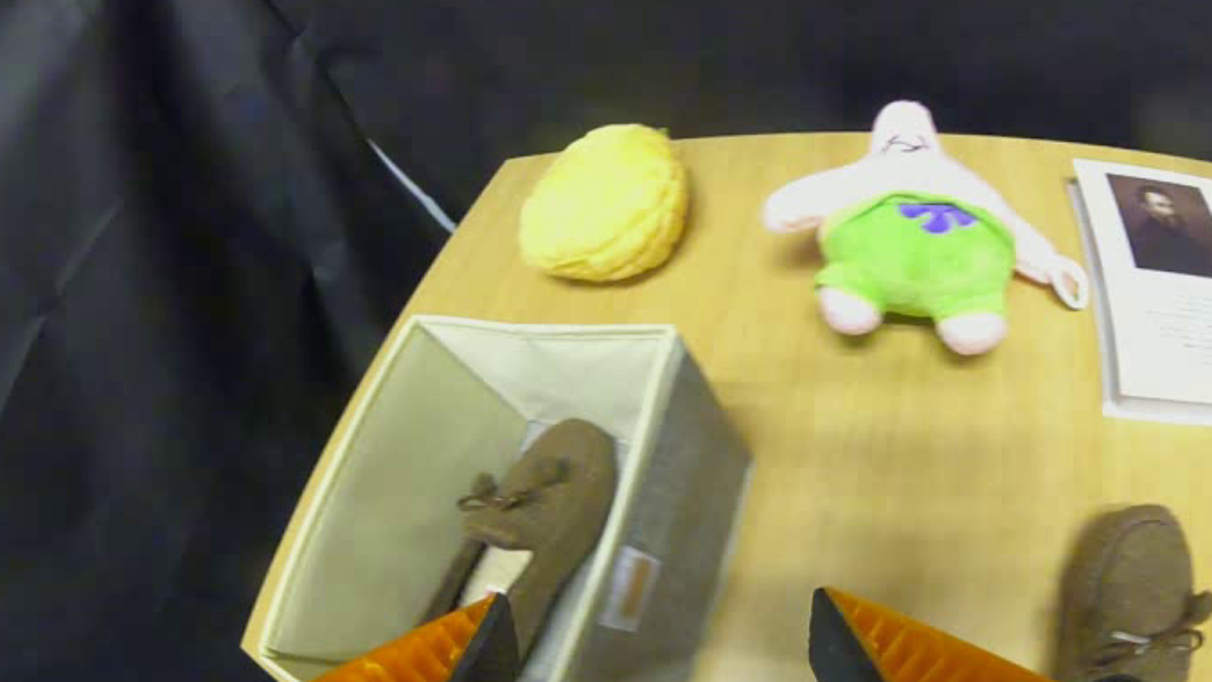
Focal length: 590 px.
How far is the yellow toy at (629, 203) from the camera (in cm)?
52.1
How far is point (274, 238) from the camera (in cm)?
81.2
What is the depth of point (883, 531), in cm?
34.6
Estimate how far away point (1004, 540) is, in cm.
31.1
